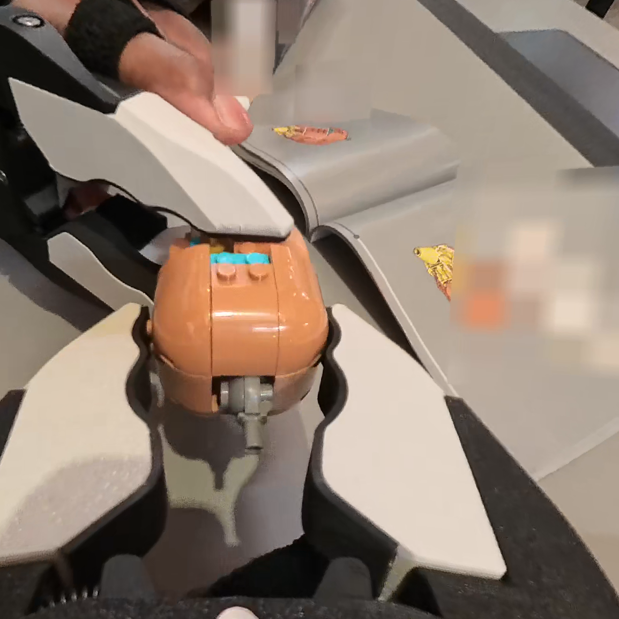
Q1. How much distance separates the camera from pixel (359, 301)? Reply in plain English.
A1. The camera is 267 millimetres from pixel (359, 301).

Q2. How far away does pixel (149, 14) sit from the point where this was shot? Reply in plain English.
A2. The depth is 169 millimetres.

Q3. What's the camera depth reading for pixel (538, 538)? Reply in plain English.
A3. Its depth is about 70 millimetres.

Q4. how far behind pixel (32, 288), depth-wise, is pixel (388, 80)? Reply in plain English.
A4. My estimate is 213 millimetres.

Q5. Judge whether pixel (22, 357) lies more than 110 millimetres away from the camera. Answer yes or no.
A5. Yes.

